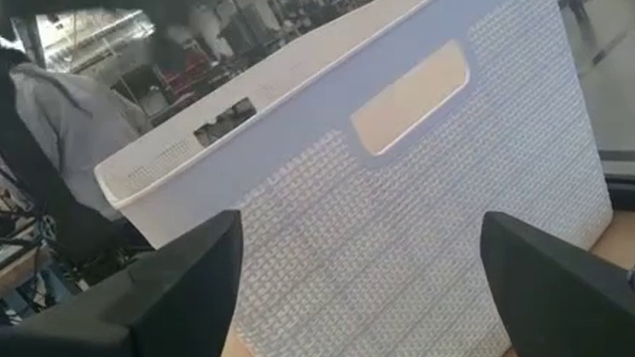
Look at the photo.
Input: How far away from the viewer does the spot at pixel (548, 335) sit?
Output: about 8.3 centimeters
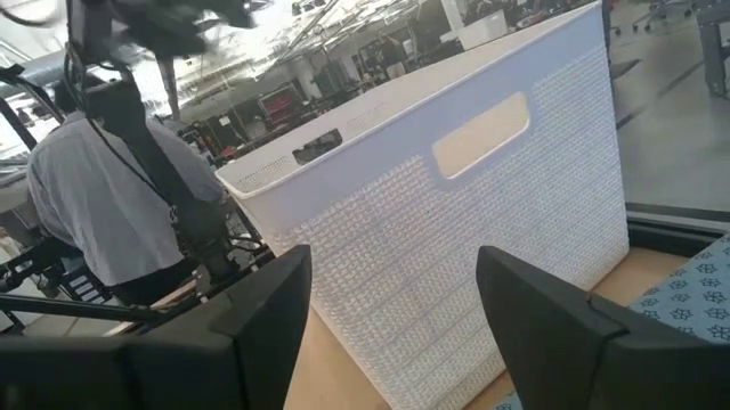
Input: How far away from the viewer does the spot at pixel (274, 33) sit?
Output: about 449.8 centimeters
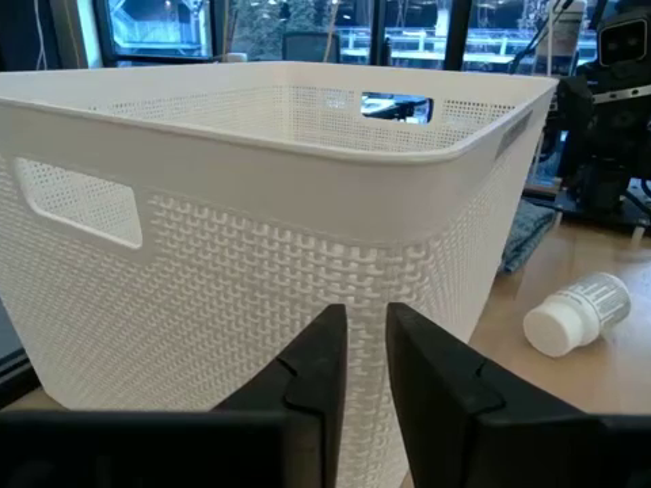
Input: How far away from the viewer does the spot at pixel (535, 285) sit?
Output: about 49.9 centimeters
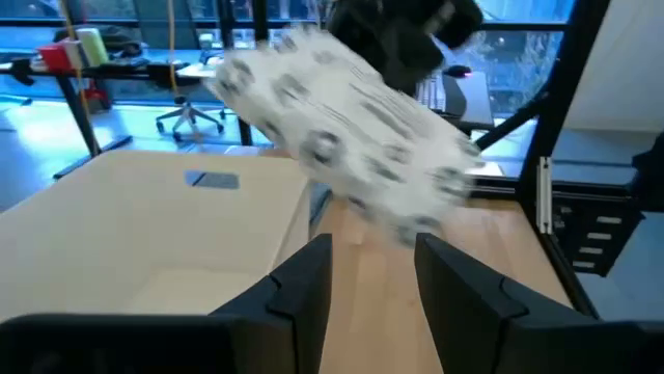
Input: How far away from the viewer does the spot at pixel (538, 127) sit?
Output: about 65.8 centimeters
